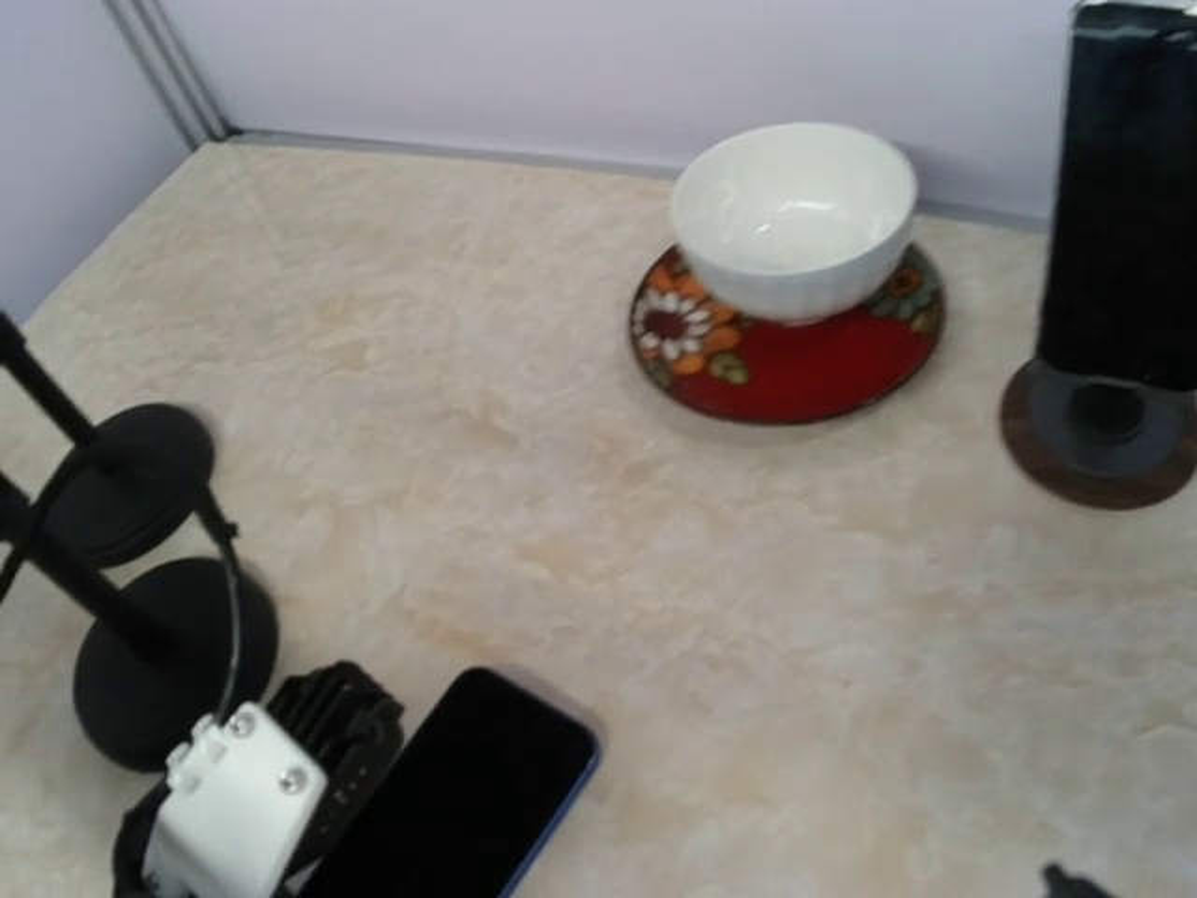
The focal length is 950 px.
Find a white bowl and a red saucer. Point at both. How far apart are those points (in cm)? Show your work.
White bowl: at (792, 214), depth ~ 48.4 cm
Red saucer: at (734, 365), depth ~ 47.1 cm
Gap in the image plane ~ 8.8 cm
Depth gap = 48.4 - 47.1 = 1.3 cm
Total distance = sqrt(gap in the image plane**2 + depth gap**2) = sqrt(8.8**2 + 1.3**2) = 8.9 cm
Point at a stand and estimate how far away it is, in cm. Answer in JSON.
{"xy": [115, 513], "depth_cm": 49.8}
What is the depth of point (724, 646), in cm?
38.6
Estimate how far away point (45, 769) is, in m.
0.42
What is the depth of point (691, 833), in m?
0.34
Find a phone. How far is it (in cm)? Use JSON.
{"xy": [496, 766], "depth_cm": 36.6}
